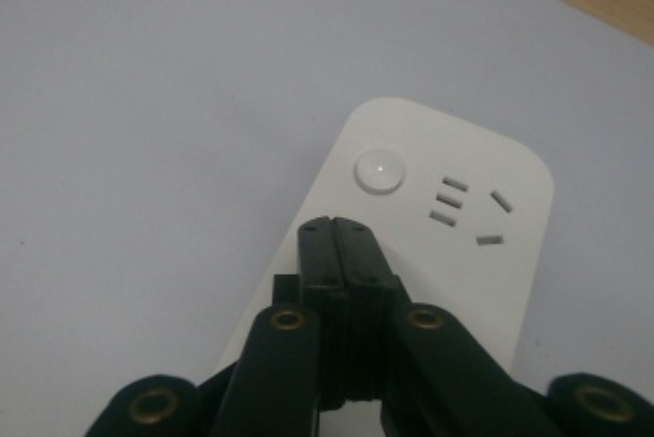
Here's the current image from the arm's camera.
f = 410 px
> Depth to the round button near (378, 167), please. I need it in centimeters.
It's 12.5 cm away.
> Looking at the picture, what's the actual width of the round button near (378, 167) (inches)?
About 0.6 in across.
